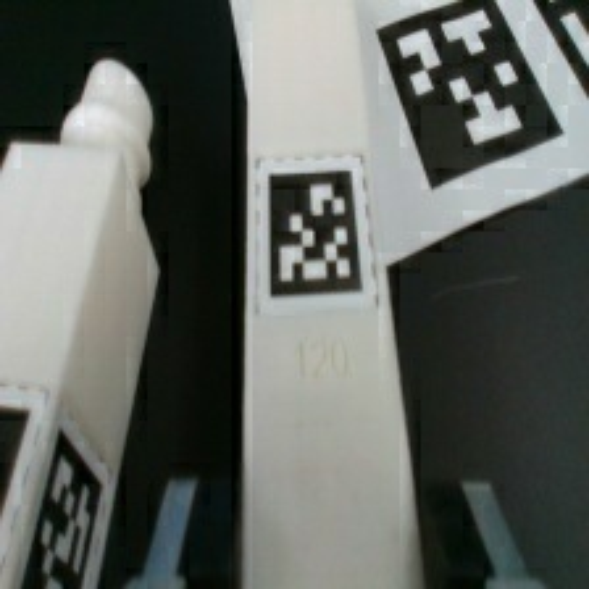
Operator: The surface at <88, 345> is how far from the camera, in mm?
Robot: Roughly 95 mm
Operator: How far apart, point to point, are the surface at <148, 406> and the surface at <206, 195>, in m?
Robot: Roughly 0.04 m
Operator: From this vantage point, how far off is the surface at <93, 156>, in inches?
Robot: Roughly 4 in
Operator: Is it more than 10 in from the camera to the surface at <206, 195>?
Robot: No
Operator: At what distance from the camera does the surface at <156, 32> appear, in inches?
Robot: Roughly 7 in
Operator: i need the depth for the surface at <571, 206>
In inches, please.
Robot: Roughly 5 in
